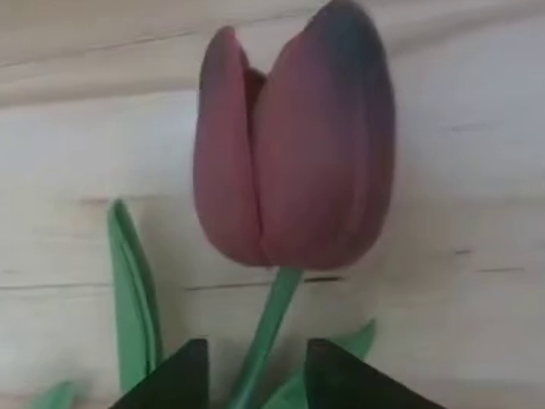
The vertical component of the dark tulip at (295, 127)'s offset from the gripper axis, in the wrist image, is 49 millimetres up.
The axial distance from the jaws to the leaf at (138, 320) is 15 millimetres.
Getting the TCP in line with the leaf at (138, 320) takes 28 millimetres to the left and 2 millimetres up.
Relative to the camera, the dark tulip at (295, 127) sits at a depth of 87 millimetres.
